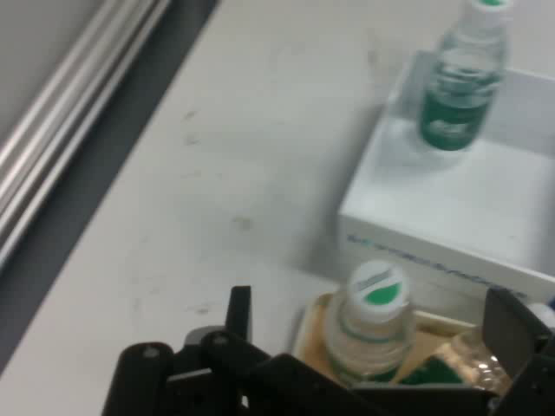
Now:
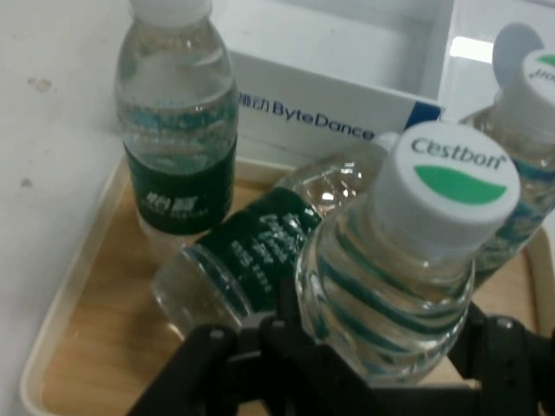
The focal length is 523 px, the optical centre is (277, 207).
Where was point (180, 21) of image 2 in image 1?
[387, 317]
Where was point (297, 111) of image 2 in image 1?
[455, 271]
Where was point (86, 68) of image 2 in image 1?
[277, 206]
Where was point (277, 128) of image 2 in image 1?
[436, 276]
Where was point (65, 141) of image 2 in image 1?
[267, 277]
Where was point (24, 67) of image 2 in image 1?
[232, 206]
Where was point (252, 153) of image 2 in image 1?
[414, 290]
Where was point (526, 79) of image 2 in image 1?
out of view
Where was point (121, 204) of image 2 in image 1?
[313, 338]
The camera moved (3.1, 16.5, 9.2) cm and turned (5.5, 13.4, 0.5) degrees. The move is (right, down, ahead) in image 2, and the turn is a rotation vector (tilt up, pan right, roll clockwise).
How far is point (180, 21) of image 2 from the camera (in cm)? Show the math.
In image 1: (387, 317)
Lens distortion: small
With the camera's turn undone = (387, 317) rotated by (-5.5, -13.4, -0.5) degrees = (265, 367)
Disparity in y = 367 − 21 = 346 px
Pixels from centre = 367 − 207 = 160 px
Depth = (focal length × move down − pixels from centre × move ahead) ÷ disparity = (523 × 16.5 − 160 × 9.2) ÷ 346 = (8629.5 − 1472) ÷ 346 = 7157.5 ÷ 346 = 20.7 cm
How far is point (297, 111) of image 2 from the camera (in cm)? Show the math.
In image 1: (455, 271)
Lens distortion: small
With the camera's turn undone = (455, 271) rotated by (-5.5, -13.4, -0.5) degrees = (329, 317)
Disparity in y = 317 − 111 = 206 px
Pixels from centre = 317 − 207 = 110 px
Depth = (focal length × move down − pixels from centre × move ahead) ÷ disparity = (523 × 16.5 − 110 × 9.2) ÷ 206 = (8629.5 − 1012) ÷ 206 = 7617.5 ÷ 206 = 37.0 cm
